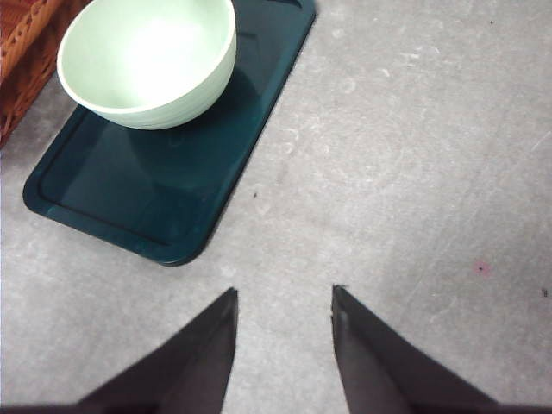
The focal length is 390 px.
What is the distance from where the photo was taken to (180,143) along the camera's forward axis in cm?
31.2

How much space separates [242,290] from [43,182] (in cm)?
19.0

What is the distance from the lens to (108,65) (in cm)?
31.4

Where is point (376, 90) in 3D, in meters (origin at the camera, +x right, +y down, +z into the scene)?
(0.073, -0.092, 0.309)

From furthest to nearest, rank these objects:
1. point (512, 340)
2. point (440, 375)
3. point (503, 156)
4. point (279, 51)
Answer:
1. point (279, 51)
2. point (503, 156)
3. point (512, 340)
4. point (440, 375)

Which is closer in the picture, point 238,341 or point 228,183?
point 238,341

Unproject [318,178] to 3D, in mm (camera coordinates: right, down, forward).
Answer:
(26, -21, 287)

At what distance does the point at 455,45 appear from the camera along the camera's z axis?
12.37 inches

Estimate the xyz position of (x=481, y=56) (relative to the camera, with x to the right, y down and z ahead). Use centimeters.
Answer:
(15.5, -11.7, 30.7)

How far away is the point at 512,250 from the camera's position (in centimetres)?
24.8

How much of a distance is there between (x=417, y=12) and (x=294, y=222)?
0.697ft

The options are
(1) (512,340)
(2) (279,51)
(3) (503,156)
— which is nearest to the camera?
(1) (512,340)

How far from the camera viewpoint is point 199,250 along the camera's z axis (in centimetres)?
27.4

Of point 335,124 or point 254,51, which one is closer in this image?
point 335,124

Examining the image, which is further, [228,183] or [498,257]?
[228,183]

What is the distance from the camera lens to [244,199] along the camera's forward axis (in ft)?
0.95

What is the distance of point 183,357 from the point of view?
82 mm

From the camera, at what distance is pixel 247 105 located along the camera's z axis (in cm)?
31.7

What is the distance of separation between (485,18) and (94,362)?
39.2 cm

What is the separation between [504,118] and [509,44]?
0.230 feet

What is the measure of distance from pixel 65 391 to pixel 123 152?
0.578 ft

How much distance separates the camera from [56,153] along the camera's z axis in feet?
1.07

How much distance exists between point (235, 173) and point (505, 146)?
7.61 inches
